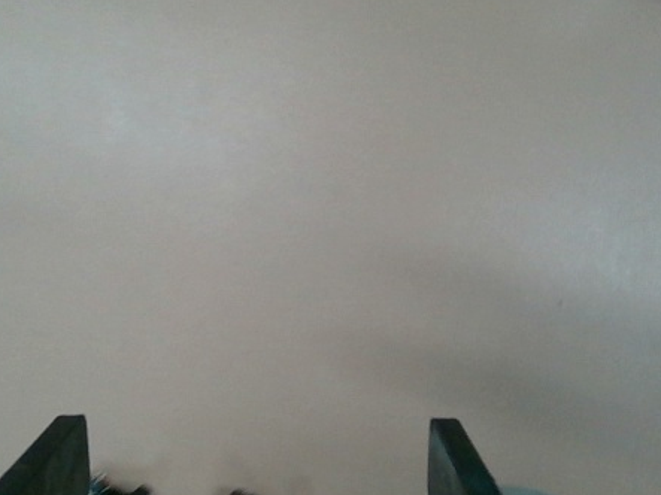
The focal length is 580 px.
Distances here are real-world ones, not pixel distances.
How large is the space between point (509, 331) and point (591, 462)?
14.9 centimetres

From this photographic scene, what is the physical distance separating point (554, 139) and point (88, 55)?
1.440 feet

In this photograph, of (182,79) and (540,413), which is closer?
(182,79)

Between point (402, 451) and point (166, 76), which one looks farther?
point (402, 451)

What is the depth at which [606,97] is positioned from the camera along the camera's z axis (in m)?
0.536

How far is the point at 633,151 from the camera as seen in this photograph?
1.775 ft

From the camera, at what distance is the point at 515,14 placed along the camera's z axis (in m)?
0.528

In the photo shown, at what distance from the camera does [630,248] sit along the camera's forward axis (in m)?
0.549

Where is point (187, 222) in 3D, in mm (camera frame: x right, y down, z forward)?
(-136, -23, 540)

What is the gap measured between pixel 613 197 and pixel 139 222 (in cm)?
44.2

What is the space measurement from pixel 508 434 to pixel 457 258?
0.575 feet

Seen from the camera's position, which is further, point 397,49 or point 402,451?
point 402,451

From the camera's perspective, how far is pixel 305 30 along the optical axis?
1.724 feet

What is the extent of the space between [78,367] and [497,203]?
43.0 cm

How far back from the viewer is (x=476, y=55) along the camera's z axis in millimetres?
530

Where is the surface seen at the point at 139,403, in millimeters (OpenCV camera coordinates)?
(-186, 152, 555)

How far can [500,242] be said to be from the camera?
0.546 m

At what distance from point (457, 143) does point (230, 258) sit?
23.6 centimetres

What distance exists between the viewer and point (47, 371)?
1.808ft

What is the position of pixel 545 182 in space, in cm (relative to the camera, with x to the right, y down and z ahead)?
(19.7, -6.0, 54.2)

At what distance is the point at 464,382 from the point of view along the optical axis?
0.558 m
